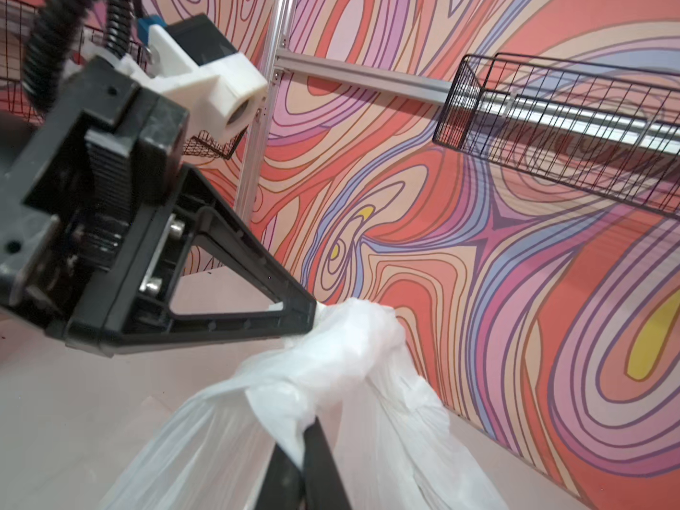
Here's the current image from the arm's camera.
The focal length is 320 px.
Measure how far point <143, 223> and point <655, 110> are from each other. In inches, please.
Roughly 23.8 inches in a straight line.
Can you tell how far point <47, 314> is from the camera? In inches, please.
It's about 3.6 inches away.
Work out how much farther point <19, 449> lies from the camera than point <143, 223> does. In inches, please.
That's about 7.2 inches.
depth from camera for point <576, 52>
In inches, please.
Looks like 19.1 inches.
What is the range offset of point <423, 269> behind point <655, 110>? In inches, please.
Estimated 6.7 inches.
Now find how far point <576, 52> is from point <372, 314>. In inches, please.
I get 21.5 inches.
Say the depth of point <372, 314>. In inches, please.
Maybe 5.3 inches.
